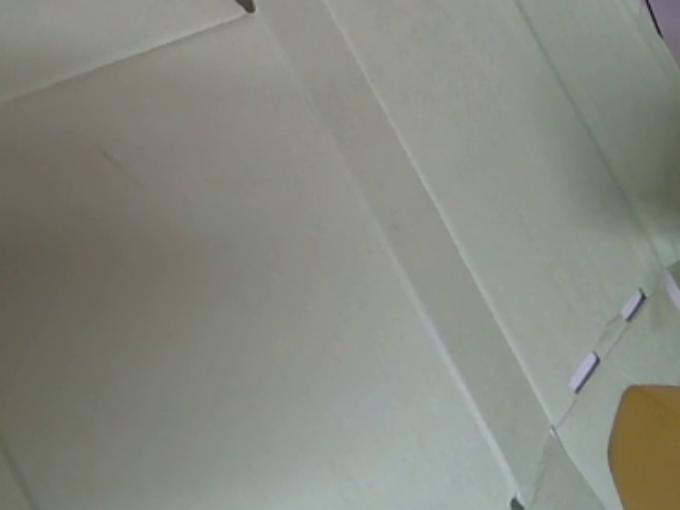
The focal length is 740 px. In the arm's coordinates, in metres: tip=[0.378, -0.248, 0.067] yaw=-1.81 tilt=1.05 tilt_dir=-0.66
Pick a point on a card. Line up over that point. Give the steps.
Card: pixel (208, 260)
Spot straight below the gripper: (71, 446)
Error right in the image ~ 0.028 m
Error up in the image ~ 0.041 m
Image right, in the arm's axes = (cos(yaw), sin(yaw)) = (cos(-1.81), sin(-1.81)) = (-0.237, -0.972)
Image up, in the arm's axes = (-sin(yaw), cos(yaw)) = (0.972, -0.237)
Move = error right * image right + error up * image up = 0.028 * (-0.237, -0.972) + 0.041 * (0.972, -0.237) = (0.033, -0.037) m
Target = tip + move = (0.378, -0.248) + (0.033, -0.037) = (0.411, -0.285) m
Distance to move = sqrt(0.033**2 + (-0.037)**2) = 0.050 m
Lined up to begin with (within 0.02 m)? 0.050 >= 0.02, so no
